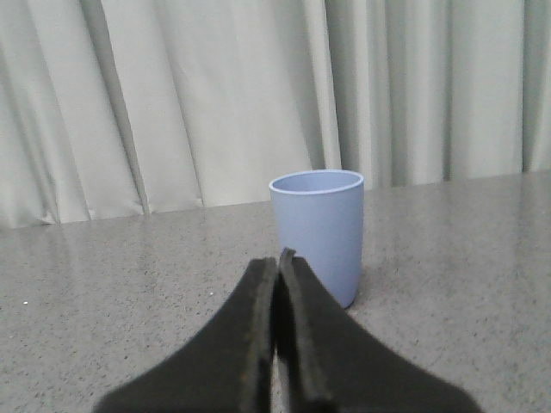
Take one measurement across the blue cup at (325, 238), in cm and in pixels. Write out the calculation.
Physical size ≈ 6.6 cm
Opposite edges: (279, 238), (362, 238)
Size in the image = 362 - 279 = 83 px
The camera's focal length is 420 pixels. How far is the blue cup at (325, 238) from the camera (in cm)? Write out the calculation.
Depth = focal length · physical size / size in the image = 420 · 6.6 / 83 = 33.4 cm
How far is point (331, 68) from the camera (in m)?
0.675
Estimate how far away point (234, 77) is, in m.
0.655
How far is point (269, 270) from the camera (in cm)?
11.0
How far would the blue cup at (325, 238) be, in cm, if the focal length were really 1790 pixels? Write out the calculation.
Depth = focal length · physical size / size in the image = 1790 · 6.6 / 83 = 142.3 cm
